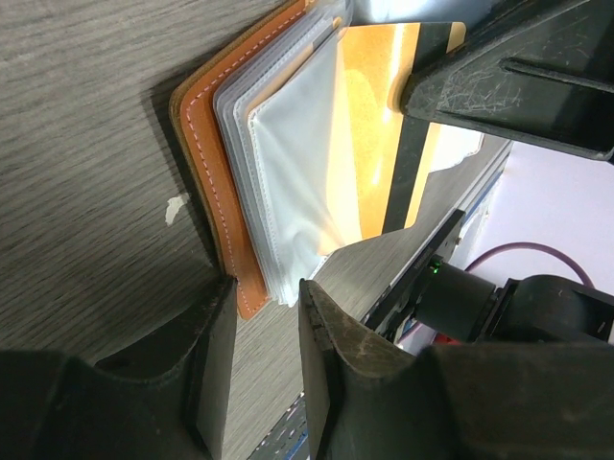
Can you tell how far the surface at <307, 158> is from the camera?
It's roughly 13.7 cm from the lens.
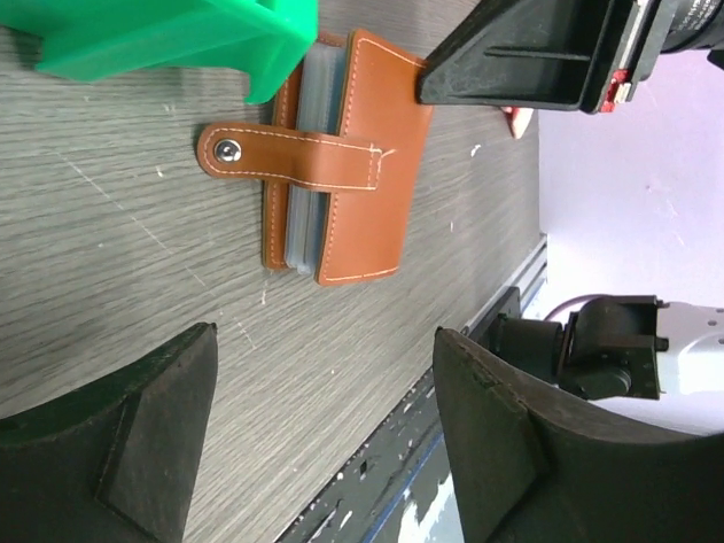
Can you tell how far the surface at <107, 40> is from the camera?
It's roughly 11.0 cm from the lens.
